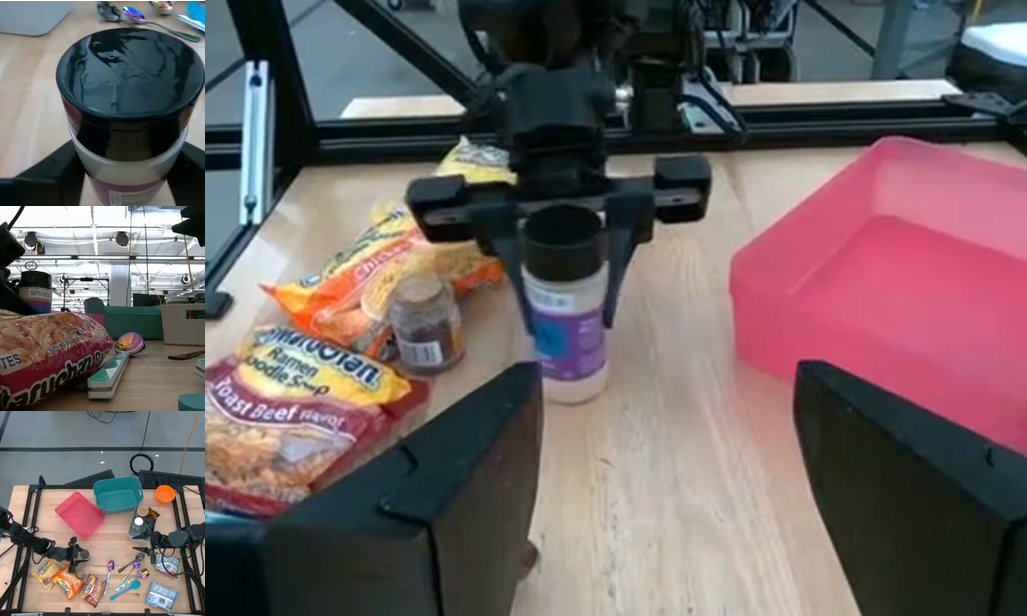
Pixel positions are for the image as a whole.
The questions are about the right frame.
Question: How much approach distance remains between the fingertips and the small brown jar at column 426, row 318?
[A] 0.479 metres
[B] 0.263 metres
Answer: [B] 0.263 metres

